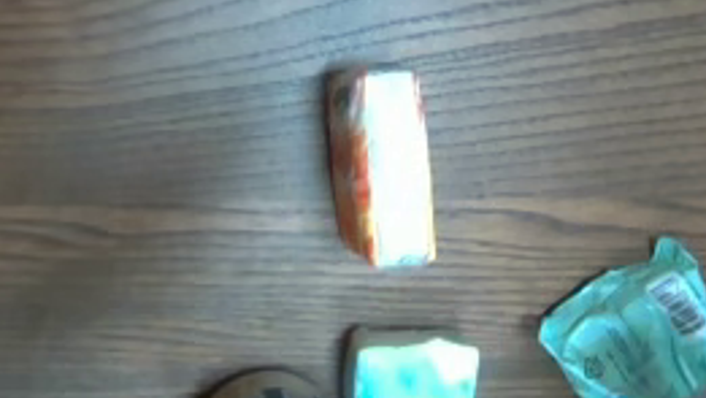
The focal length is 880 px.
Query: What distance is the surface at (488, 369) from the camera at? I need it in cm. Number only.
Result: 41.0
Query: Now find how far the surface at (182, 177) is from the surface at (112, 185). I need it in cm. Number only.
Result: 2.9
Query: I'd like the distance from the camera to the surface at (112, 185). I need it in cm. Number only.
Result: 36.3
Query: Please verify whether the lens is less than 70 cm from the surface at (447, 131).
Result: Yes.
Query: How far is the surface at (14, 353) from the surface at (661, 144)? I need it in cm. Number only.
Result: 29.9
Query: Camera distance of the surface at (182, 177)? I need it in cm. Number only.
Result: 36.9
Query: depth from camera for the surface at (661, 144)
I need it in cm. Number only.
Result: 41.1
Query: Please report the distance between the lens and the surface at (14, 353). I need it in cm. Number only.
Result: 36.6
